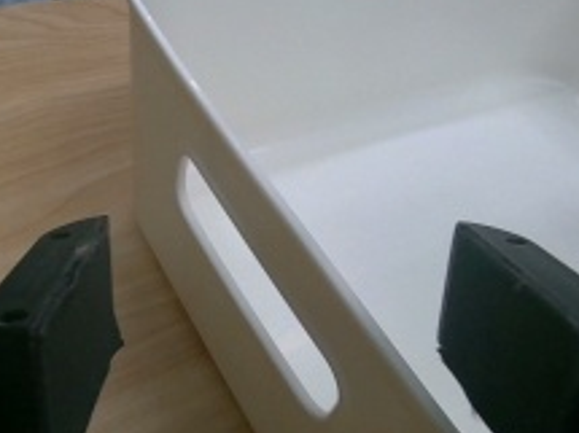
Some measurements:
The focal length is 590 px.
- does the camera sit more than 6 cm from the spot at (243, 224)
= Yes
- Tell me how far into the scene the spot at (52, 326) sits, measured from the camera. Give it in centimeters.
= 7.2
- What is the distance between the camera and the spot at (122, 52) (centimeters)?
= 27.8
